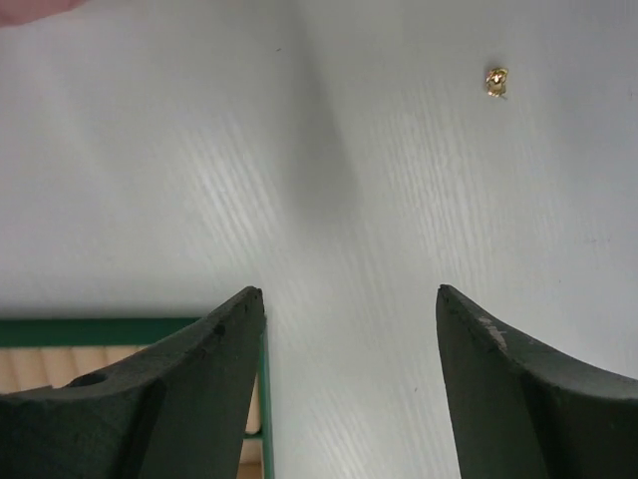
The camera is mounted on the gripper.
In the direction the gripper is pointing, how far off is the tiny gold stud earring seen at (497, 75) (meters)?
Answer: Something like 0.11 m.
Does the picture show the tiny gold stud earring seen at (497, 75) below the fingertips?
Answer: No.
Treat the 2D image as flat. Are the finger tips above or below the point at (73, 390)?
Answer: The finger tips appear above the point at (73, 390) in the 2D image.
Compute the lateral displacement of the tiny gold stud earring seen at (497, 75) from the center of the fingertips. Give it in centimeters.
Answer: It's 7 cm right.
